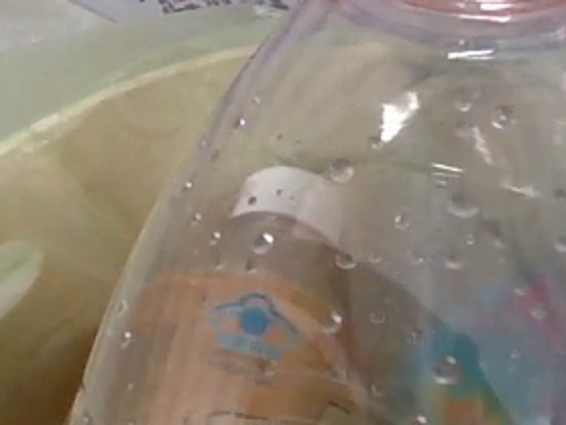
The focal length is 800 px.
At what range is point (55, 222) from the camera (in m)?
0.194

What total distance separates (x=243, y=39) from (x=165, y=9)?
0.345 metres

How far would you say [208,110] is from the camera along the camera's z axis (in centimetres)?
19.0

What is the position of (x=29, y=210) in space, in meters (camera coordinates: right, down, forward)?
(-0.057, -0.001, 0.185)

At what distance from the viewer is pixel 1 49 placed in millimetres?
542

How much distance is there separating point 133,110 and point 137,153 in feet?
0.046

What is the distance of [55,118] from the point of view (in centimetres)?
17.2

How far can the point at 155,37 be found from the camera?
7.39 inches

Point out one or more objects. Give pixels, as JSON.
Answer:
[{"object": "clear plastic bottle", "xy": [424, 312]}]

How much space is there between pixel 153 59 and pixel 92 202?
4.0 cm

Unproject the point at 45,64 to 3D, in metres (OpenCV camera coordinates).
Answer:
(-0.053, -0.033, 0.181)

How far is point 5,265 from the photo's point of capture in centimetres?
18.8

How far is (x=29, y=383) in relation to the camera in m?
0.214

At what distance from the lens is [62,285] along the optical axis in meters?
0.209
